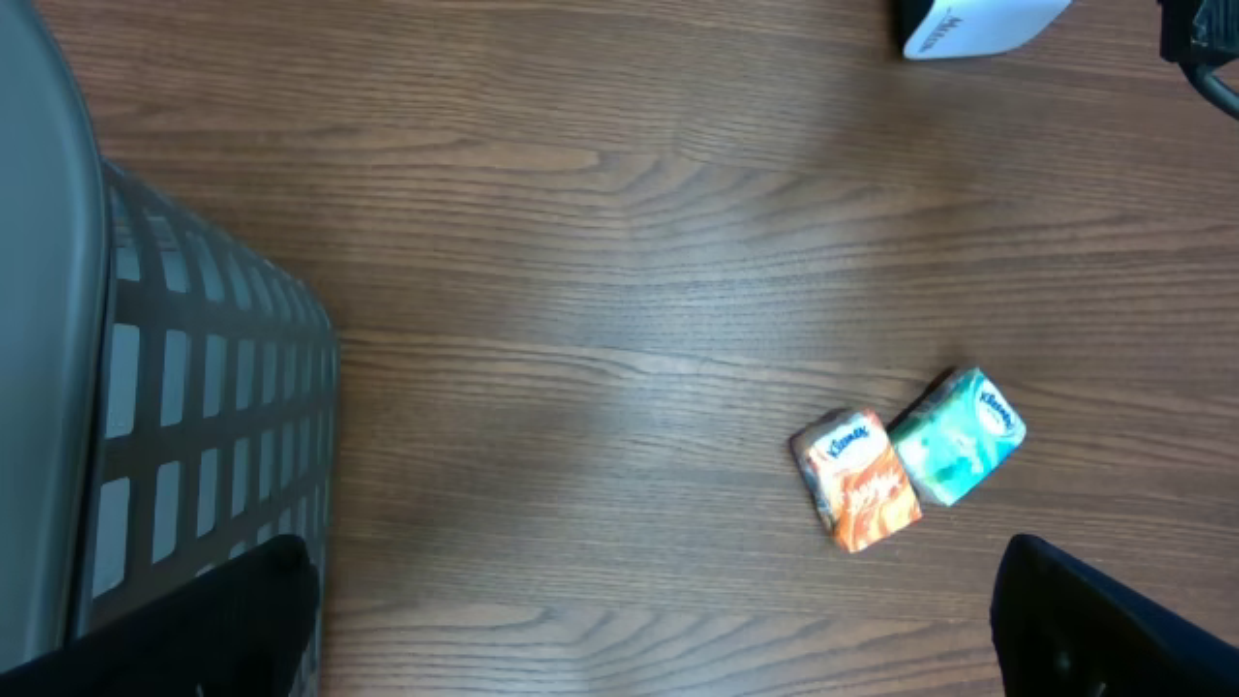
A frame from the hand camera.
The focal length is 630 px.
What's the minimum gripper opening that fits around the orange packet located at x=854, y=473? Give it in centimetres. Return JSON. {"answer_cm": 5.5}
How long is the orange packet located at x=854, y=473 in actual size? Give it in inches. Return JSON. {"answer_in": 3.1}
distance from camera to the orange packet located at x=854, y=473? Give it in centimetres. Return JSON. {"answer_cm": 37.6}
